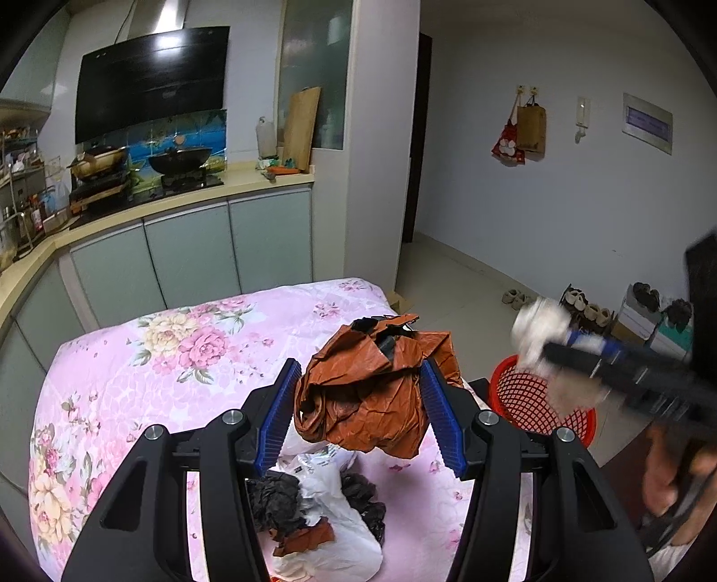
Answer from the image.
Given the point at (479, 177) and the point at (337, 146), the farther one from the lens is the point at (479, 177).
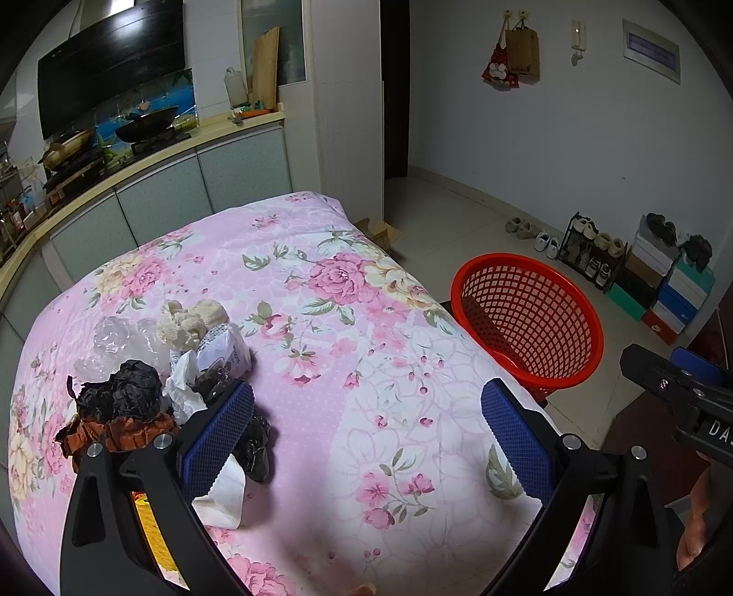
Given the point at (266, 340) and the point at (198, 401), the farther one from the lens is the point at (266, 340).
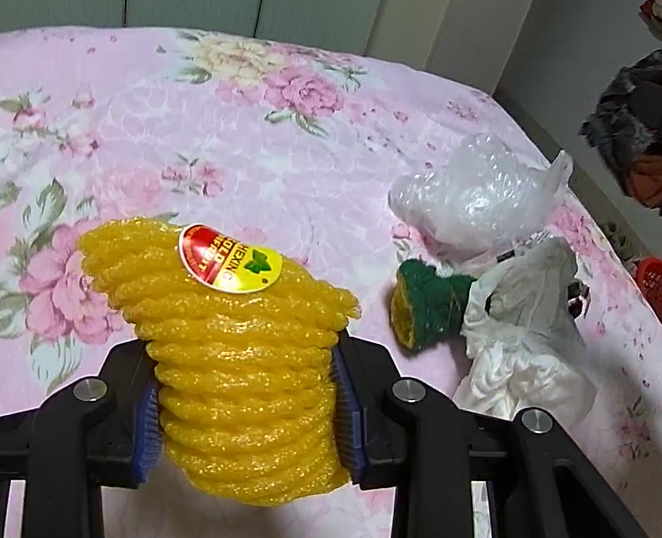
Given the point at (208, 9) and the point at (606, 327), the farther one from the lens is the point at (208, 9).
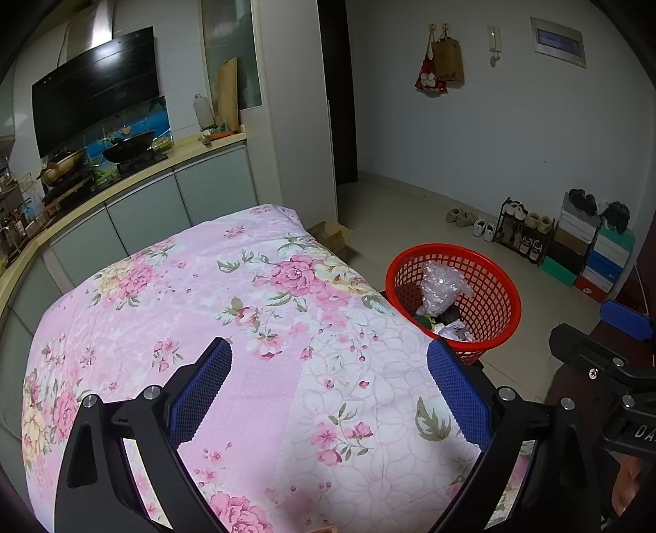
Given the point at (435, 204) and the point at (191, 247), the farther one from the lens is the point at (435, 204).
